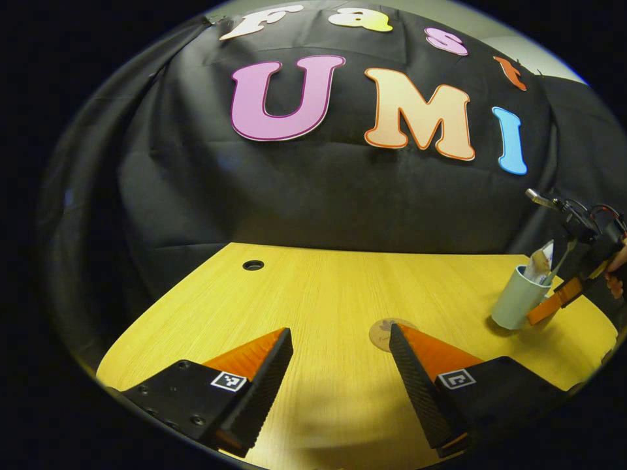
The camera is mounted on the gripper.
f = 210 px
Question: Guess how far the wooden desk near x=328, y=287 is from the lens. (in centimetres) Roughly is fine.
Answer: 40 cm

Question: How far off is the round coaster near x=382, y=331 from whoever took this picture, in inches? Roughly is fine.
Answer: 11 in

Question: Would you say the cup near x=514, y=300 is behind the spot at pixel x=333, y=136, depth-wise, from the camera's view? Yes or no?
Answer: no

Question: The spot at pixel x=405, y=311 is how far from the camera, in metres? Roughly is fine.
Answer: 0.31 m

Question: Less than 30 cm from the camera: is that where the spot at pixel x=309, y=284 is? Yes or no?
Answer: no

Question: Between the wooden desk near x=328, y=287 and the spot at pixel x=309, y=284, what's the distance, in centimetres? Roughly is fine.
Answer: 4 cm

